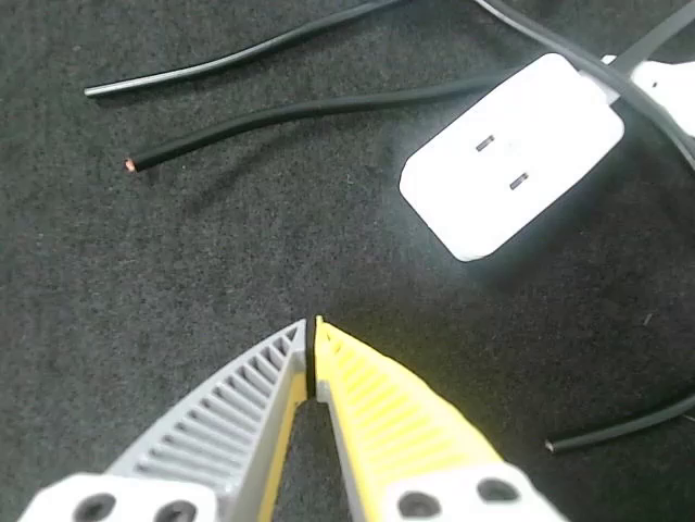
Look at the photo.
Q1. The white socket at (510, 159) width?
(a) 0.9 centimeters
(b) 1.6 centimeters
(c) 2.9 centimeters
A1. (c) 2.9 centimeters

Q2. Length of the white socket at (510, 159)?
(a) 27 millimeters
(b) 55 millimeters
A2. (b) 55 millimeters

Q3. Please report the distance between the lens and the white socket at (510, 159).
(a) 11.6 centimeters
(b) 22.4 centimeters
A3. (a) 11.6 centimeters

